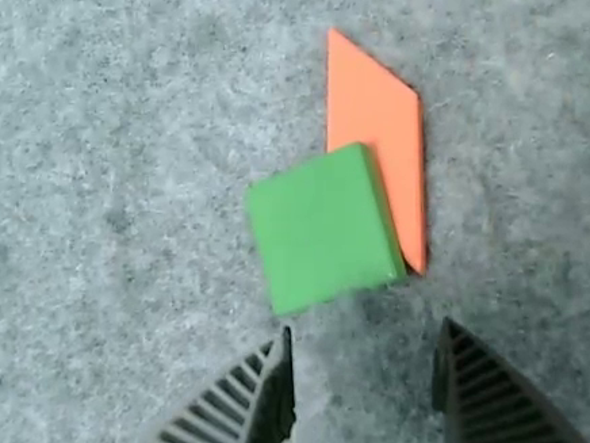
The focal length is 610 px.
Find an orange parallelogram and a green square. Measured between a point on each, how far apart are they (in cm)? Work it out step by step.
Orange parallelogram: pixel (372, 109), depth ≈ 16.1 cm
Green square: pixel (326, 244), depth ≈ 15.0 cm
Offset in the image plane ≈ 3.8 cm
Depth offset = 16.1 - 15.0 = 1.1 cm
Total distance = √(offset in the image plane² + depth offset²) = √(3.8² + 1.1²) = 4.0 cm
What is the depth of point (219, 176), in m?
0.175
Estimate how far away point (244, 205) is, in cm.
17.0
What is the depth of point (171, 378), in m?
0.162
